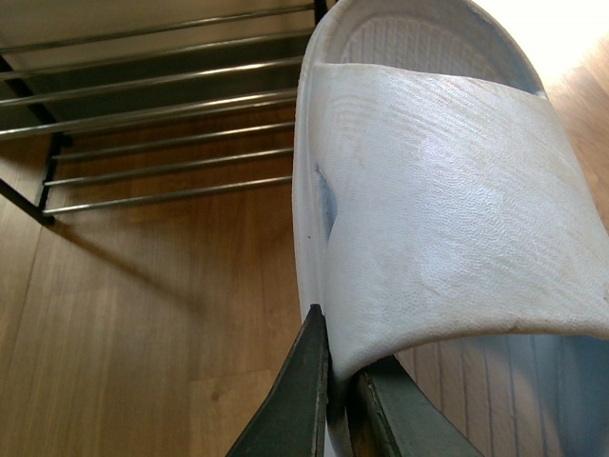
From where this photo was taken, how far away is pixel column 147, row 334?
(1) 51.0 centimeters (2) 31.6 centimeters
(1)
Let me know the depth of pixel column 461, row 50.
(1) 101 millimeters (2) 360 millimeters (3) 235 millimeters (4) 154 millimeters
(4)
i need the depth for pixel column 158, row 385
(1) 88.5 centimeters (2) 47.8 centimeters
(2)
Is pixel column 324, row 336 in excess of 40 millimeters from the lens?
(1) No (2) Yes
(2)
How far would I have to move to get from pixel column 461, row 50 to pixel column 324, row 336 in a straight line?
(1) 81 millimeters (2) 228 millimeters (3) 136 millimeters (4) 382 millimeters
(3)
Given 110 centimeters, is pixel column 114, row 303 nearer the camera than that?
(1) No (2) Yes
(2)
